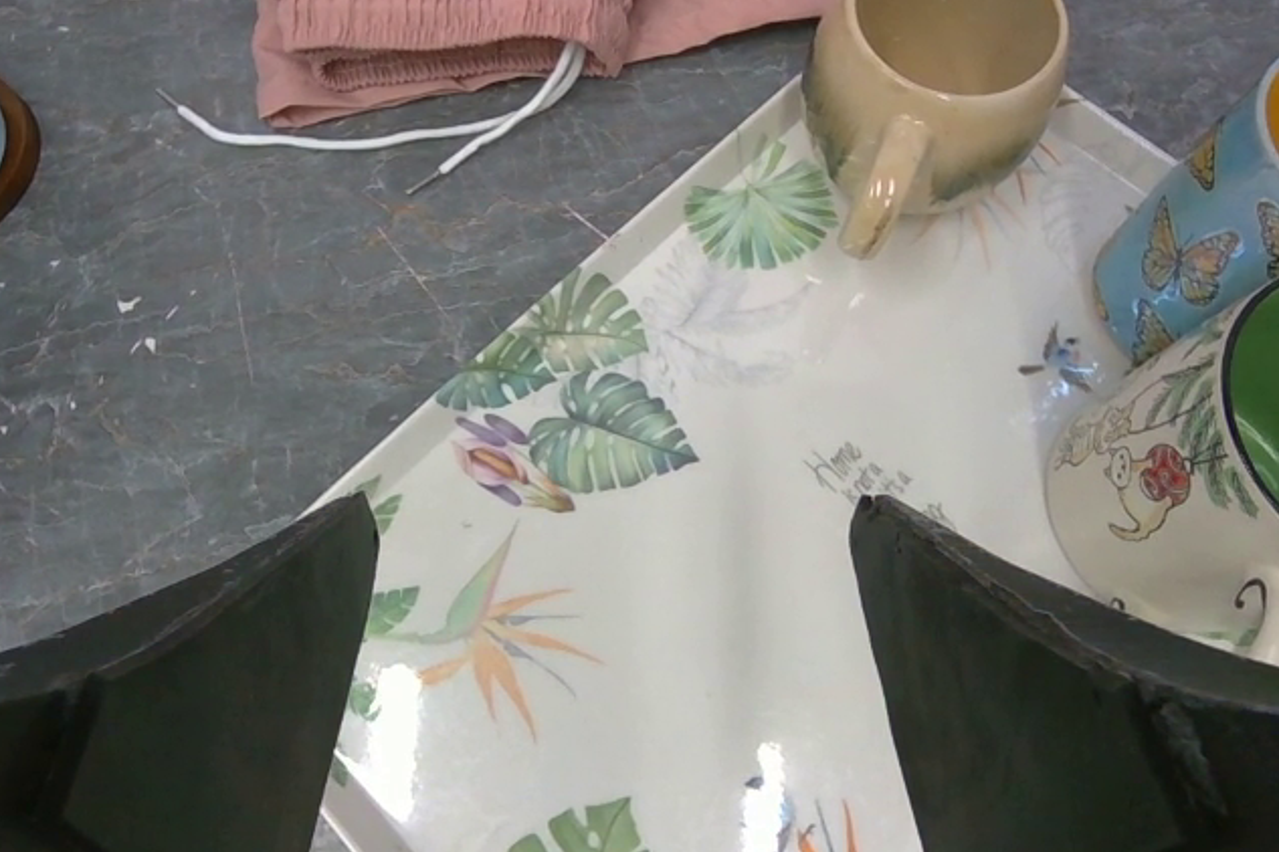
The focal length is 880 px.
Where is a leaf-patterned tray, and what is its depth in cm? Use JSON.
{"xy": [615, 735], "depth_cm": 32.9}
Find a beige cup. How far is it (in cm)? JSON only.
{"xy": [936, 57], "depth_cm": 37.9}
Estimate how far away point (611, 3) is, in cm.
40.8
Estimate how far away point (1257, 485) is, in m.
0.241
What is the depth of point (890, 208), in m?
0.323
